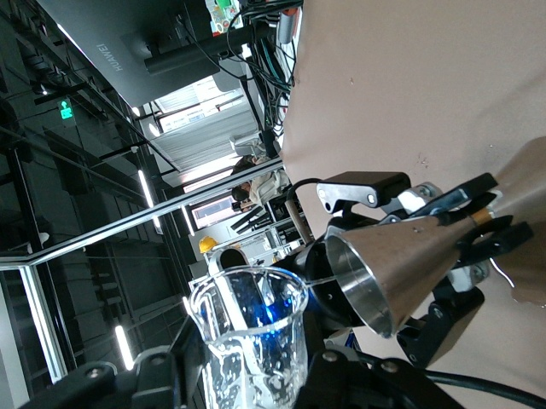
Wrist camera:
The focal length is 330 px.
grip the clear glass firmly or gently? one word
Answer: Gently
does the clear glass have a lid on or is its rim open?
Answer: Its rim is open, with no lid on it.
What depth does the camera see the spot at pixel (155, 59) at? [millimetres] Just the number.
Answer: 807
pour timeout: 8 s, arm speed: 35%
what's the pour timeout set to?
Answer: The pour timeout is set to 8 s.
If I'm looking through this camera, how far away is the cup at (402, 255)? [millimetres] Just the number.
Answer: 123
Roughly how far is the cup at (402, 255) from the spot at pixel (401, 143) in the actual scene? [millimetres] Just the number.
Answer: 334
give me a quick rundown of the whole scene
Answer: The view is tilted sideways, with a clear glass at the bottom and a shiny metal cup near black gripper parts beside a plain beige surface. Behind them are a dark monitor, a bundle of cables and a person. Further back is an indoor space with metal-framed glass panels, strip lights and a green sign.
